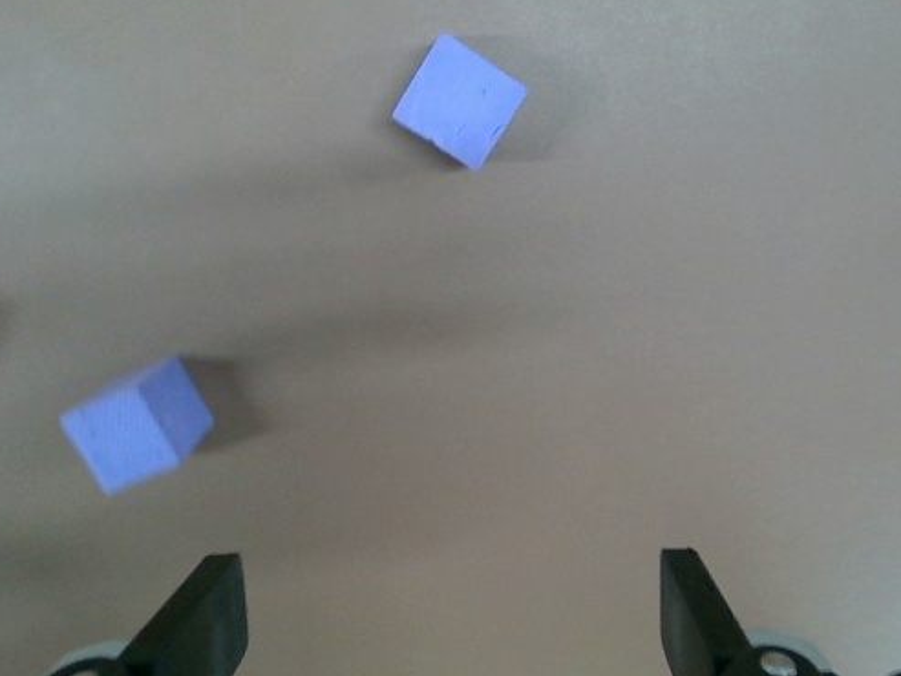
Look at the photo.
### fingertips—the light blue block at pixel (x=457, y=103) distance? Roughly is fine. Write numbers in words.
thirty-one centimetres

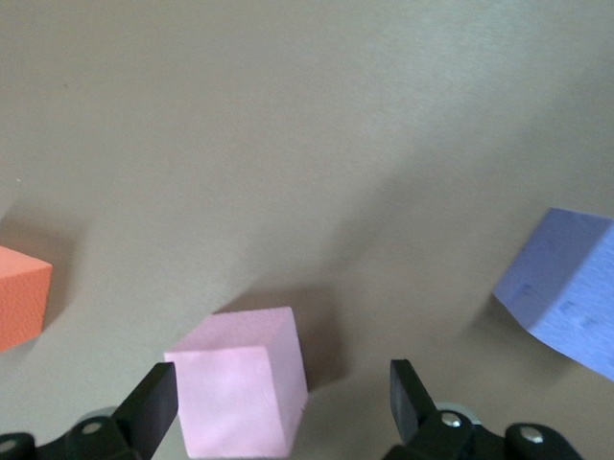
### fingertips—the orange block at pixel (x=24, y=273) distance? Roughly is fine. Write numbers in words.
twenty centimetres

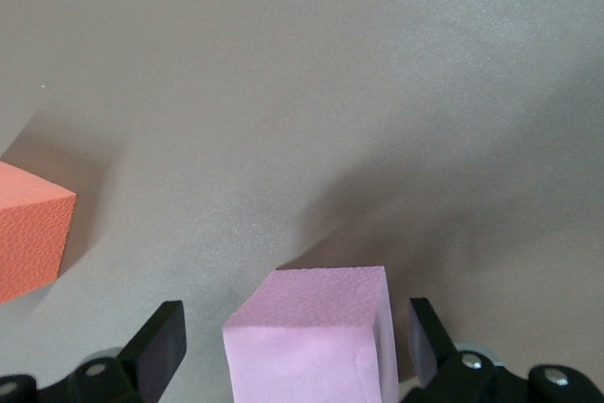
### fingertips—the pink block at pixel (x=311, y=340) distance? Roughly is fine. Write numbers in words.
three centimetres

